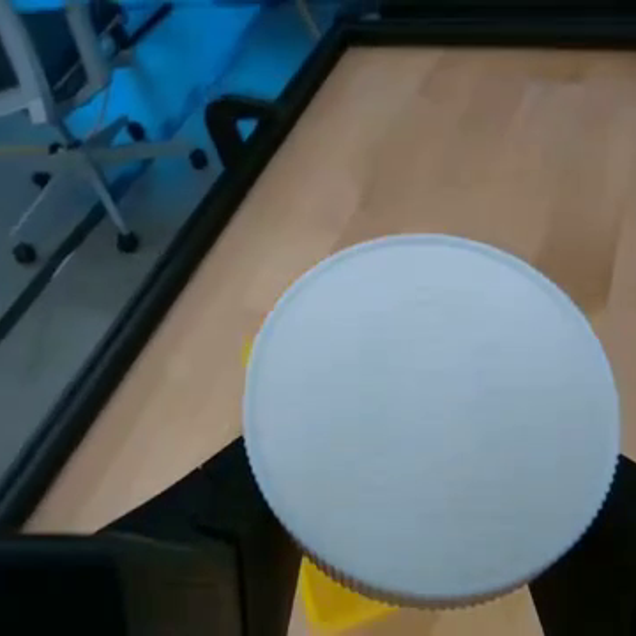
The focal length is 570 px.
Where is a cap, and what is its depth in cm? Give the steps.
Pixel: (431, 410)
Edges: (308, 270), (551, 562)
Size in pixels = √((551 − 308)² + (562 − 270)²) = 380 px
Real size ≈ 4.5 cm
Distance from the camera = focal length × real size / size in pixels = 570 × 4.5 / 380 = 6.8 cm
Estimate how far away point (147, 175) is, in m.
2.03
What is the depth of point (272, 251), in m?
0.44
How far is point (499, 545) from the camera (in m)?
0.06
